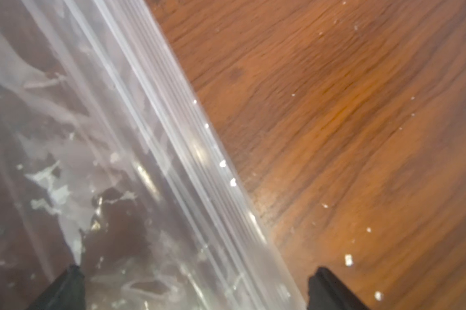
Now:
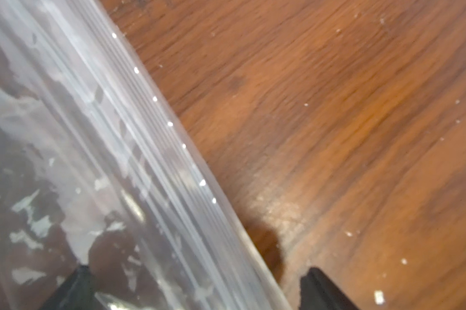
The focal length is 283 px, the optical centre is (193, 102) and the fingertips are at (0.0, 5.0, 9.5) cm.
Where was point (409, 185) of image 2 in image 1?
[374, 166]
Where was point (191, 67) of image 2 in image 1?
[198, 58]
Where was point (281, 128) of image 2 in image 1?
[272, 114]
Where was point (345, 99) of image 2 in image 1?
[325, 91]
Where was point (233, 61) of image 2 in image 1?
[233, 54]
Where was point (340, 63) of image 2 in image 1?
[321, 61]
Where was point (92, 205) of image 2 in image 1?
[108, 177]
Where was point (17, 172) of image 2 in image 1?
[39, 144]
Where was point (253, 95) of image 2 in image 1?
[250, 84]
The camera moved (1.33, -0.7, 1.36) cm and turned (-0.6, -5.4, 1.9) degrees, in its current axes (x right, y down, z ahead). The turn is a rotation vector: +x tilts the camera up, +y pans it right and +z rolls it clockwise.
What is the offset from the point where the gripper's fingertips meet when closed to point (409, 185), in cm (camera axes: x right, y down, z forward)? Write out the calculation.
Match in image 1: (374, 166)
Lens distortion: small
Without the rotation = (374, 166) rotated by (0.6, 5.4, -1.9) degrees = (416, 160)
Parallax in y = 160 - 185 = -25 px
Pixels from centre = 160 - 102 = 58 px
Depth = (focal length * move down - pixels from centre * move ahead) / parallax = (283 * (-0.7) - 58 * 1.36) / (-25) = (-198.1 - 78.88) / (-25) = -276.98 / (-25) = 11.1 cm
Right of the camera: about 8.5 cm
Down from the camera: about 3.0 cm
Offset = (right, down, depth) - fingertips = (8.5, 3.0, 11.1) - (0.0, 5.0, 9.5) = (8.5, -2.0, 1.6) cm
If I closed now, would that point be between the fingertips? no
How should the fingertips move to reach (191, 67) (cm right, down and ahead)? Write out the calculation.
Match in image 1: (198, 58)
Lens distortion: small
Without the rotation = (198, 58) rotated by (0.6, 5.4, -1.9) degrees = (223, 54)
Parallax in x = 223 - 191 = 32 px
Pixels from centre = 223 - 193 = 30 px
Depth = (focal length * move right - pixels from centre * move ahead) / parallax = (283 * 1.33 - 30 * 1.36) / 32 = (376.39 - 40.8) / 32 = 335.59 / 32 = 10.5 cm
Right of the camera = (x - centre x) * depth / focal length = (191 - 193) * 10.5 / 283 = -0.1 cm
Down from the camera = (y - centre y) * depth / focal length = (67 - 102) * 10.5 / 283 = -1.3 cm
Offset = (right, down, depth) - fingertips = (-0.1, -1.3, 10.5) - (0.0, 5.0, 9.5) = (-0.1, -6.3, 1.0) cm
If I closed now, would that point be between the fingertips? no
